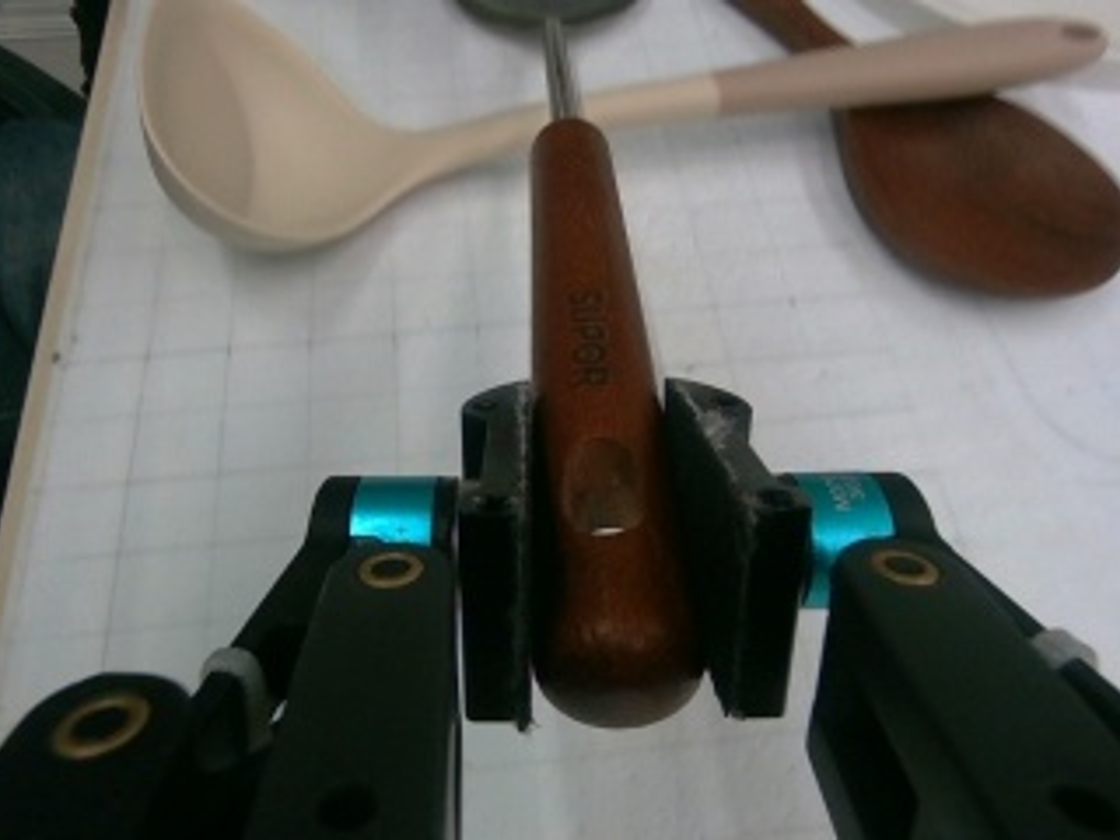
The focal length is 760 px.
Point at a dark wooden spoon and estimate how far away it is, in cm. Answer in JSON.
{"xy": [992, 204], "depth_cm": 23.2}
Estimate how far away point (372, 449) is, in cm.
20.6
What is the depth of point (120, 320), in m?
0.225
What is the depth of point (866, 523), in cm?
7.5
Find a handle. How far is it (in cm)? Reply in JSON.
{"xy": [617, 638], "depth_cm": 8.2}
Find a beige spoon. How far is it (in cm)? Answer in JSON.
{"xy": [281, 166], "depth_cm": 24.9}
